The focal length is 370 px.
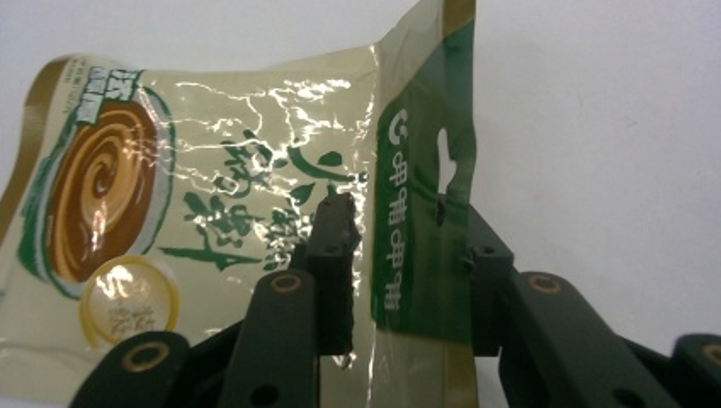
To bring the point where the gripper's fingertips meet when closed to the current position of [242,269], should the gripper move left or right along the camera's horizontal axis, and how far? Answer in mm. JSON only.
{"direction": "left", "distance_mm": 44}

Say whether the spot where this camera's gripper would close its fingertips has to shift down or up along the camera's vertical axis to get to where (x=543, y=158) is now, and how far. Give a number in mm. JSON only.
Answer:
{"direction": "up", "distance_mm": 22}

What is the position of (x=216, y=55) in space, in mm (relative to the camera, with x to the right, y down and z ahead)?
(-60, -62, 155)

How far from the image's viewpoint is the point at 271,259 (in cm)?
11.3

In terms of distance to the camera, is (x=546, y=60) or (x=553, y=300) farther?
(x=546, y=60)

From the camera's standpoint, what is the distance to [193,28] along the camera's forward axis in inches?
6.37

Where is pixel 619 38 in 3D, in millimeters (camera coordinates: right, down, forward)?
(98, -62, 138)

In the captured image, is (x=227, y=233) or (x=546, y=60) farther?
(x=546, y=60)

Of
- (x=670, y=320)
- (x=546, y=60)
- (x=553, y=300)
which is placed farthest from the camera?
(x=546, y=60)

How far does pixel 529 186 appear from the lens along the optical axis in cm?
12.1

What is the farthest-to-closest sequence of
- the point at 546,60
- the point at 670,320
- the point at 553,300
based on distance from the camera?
the point at 546,60
the point at 670,320
the point at 553,300

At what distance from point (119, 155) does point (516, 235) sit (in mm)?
128

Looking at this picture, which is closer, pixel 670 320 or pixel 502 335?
pixel 502 335

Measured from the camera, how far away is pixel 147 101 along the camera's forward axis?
0.407ft

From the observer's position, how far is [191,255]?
111mm

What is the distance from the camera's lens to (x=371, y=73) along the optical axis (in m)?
0.134

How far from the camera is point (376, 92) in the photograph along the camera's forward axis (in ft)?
0.430

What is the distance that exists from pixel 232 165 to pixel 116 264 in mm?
45

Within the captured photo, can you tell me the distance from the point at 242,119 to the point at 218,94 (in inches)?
0.51

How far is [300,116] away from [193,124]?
0.036m

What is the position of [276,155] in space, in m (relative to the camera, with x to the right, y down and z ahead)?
(-0.028, -0.016, 0.124)

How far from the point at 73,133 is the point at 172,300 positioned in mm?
68

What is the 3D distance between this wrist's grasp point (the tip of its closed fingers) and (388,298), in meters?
0.022

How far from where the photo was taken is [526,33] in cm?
14.3

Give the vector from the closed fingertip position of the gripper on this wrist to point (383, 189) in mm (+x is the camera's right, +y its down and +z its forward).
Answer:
(-1, -11, 6)

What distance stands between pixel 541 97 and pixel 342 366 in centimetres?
11.3

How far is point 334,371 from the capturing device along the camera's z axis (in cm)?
10.5
